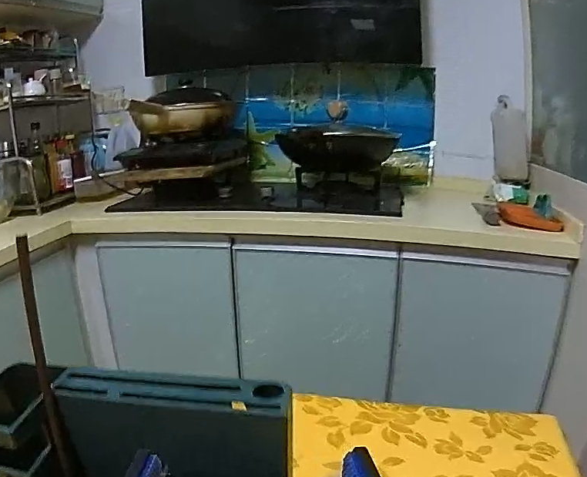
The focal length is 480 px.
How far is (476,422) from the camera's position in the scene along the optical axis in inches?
18.95

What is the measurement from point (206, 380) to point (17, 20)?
150.9cm

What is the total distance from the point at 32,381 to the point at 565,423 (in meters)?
0.950

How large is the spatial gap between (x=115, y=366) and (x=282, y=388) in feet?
3.598

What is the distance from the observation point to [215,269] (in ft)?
3.524

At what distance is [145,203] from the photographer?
47.54 inches

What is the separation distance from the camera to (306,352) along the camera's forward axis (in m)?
1.079

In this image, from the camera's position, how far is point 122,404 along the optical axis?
25.5 centimetres

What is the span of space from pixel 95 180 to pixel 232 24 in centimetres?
63.3

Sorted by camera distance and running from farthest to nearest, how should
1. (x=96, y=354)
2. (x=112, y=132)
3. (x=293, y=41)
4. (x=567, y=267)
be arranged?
(x=112, y=132) → (x=293, y=41) → (x=96, y=354) → (x=567, y=267)

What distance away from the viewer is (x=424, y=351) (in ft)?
3.321

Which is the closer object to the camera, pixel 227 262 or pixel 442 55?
pixel 227 262

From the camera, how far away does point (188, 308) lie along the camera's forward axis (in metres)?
1.118

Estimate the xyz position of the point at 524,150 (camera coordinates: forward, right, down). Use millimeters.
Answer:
(1269, 671, -287)

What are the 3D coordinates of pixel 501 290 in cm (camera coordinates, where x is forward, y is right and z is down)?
(93.9, 44.3, 9.2)

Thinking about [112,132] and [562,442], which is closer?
[562,442]

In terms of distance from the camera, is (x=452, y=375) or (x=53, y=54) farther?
(x=53, y=54)

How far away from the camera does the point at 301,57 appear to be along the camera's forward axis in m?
1.336

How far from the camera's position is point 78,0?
1381 mm

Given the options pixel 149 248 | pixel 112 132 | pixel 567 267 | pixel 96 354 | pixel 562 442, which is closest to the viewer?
pixel 562 442

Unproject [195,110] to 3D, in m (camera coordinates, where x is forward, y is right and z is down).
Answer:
(1.204, -0.247, -0.344)

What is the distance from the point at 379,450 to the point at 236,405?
0.254 m

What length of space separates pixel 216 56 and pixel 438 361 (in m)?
1.068
